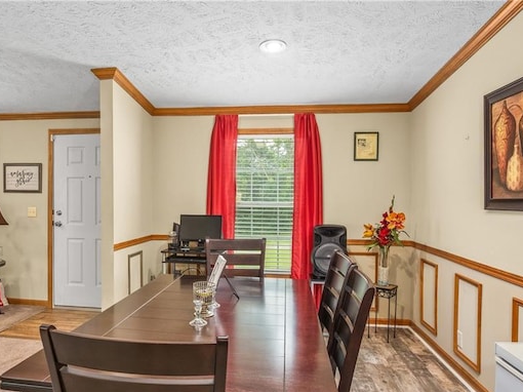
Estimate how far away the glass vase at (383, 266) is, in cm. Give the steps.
Edge pixels: (384, 246), (383, 285)
Physical size ~ 39.6 cm
Size in pixels = sqrt((384 - 383)**2 + (285 - 246)**2) = 39 px
Focal length ~ 360 px
Depth = focal length * physical size / size in pixels = 360 * 39.6 / 39 = 365.5 cm
